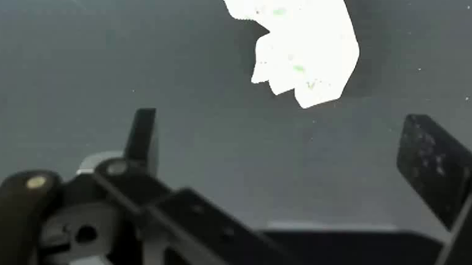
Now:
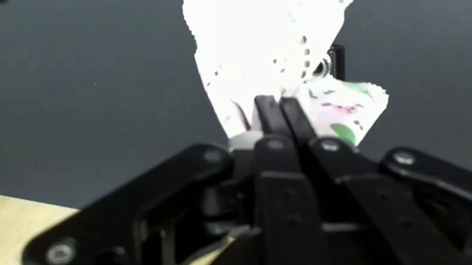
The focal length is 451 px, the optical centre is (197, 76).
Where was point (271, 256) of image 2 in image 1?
on the gripper
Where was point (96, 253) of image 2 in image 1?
on the gripper
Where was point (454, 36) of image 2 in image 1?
out of view
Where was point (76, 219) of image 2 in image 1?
on the gripper
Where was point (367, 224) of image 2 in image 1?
on the gripper
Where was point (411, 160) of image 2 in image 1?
on the gripper
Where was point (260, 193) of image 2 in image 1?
on the gripper
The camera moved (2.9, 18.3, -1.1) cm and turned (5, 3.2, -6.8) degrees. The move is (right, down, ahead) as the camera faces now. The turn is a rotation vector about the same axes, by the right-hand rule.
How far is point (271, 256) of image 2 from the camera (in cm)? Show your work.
Same point in image 1: it moves with the camera, so can't triangulate
Depth ≈ 7.7 cm
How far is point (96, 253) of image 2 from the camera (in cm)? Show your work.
Same point in image 1: it moves with the camera, so can't triangulate
Depth ≈ 8.6 cm
